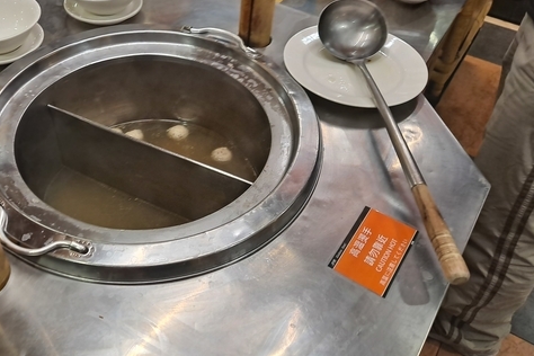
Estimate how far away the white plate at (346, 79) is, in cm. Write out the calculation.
Edges: (283, 60), (427, 77)
Physical size ~ 25.0 cm
Size in pixels = sqrt((427 - 283)**2 + (77 - 60)**2) = 145 px
Focal length ~ 500 px
Distance = focal length * physical size / size in pixels = 500 * 25.0 / 145 = 86.2 cm
